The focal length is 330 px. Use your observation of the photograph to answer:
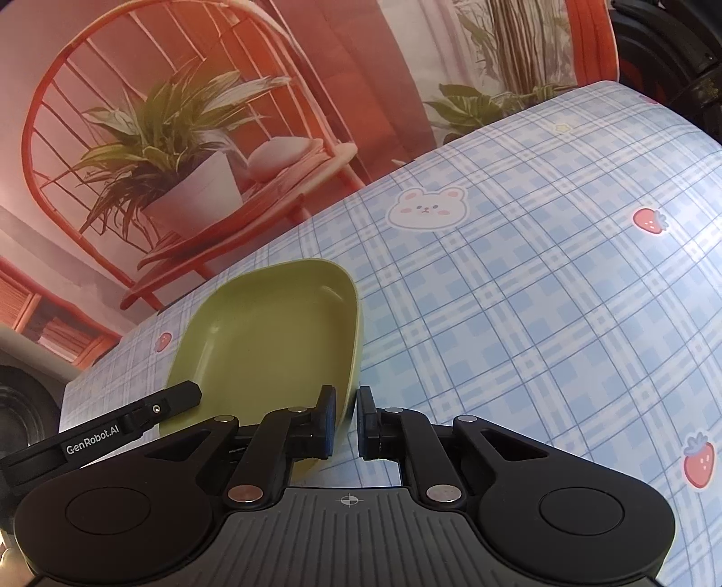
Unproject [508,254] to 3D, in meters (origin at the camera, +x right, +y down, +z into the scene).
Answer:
(0.106, -0.040, 0.199)

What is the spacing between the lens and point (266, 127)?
1.201 ft

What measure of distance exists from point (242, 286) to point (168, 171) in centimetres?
28.4

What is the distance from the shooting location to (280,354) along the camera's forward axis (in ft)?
0.592

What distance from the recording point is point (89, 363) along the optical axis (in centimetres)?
58.0

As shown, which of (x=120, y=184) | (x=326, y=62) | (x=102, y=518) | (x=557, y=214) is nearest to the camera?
(x=102, y=518)

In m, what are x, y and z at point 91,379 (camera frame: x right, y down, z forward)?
(-0.365, 0.093, 0.382)

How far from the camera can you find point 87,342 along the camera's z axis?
1.762 feet

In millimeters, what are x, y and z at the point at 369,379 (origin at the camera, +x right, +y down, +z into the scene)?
(15, 39, 203)

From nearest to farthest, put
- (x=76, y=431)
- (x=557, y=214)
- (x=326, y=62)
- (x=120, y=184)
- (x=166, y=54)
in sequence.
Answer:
(x=76, y=431)
(x=557, y=214)
(x=166, y=54)
(x=326, y=62)
(x=120, y=184)

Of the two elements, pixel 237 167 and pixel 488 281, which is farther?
pixel 237 167

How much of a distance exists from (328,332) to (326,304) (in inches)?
0.66

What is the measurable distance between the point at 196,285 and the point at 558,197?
0.523 meters

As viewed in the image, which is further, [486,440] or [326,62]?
[326,62]

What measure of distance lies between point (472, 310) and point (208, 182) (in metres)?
0.364

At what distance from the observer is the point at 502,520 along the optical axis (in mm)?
47

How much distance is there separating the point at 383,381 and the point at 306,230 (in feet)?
0.562

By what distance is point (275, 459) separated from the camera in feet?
0.223

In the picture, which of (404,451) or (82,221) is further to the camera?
(82,221)

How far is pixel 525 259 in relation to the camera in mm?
192

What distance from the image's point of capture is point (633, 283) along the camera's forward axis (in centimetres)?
14.8

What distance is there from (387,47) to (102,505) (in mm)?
464

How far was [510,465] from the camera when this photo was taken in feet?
0.203
